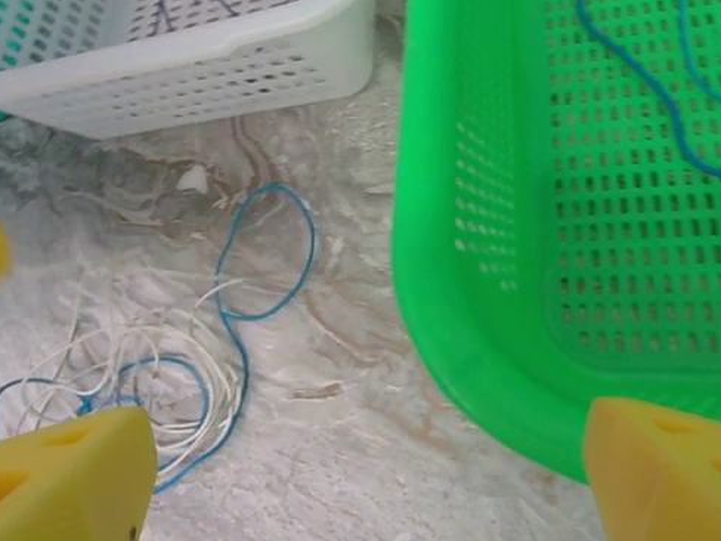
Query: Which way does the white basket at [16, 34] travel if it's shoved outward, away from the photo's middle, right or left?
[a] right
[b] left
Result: [b] left
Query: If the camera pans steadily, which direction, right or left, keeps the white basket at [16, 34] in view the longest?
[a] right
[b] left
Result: [b] left
